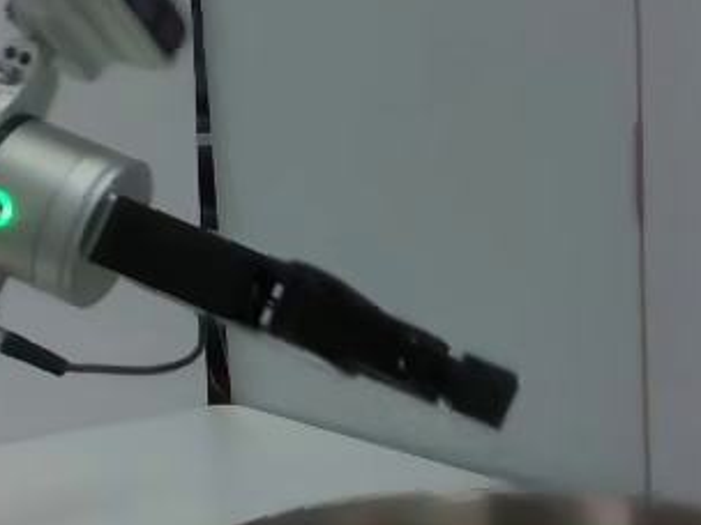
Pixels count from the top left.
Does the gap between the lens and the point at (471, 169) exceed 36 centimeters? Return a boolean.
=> true
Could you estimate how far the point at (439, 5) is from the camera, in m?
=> approx. 0.81 meters
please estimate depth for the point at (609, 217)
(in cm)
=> approx. 72 centimeters
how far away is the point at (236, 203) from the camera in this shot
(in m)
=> approx. 1.01 meters
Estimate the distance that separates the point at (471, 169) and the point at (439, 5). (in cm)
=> approx. 10 centimeters
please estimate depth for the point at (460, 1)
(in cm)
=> approx. 79 centimeters
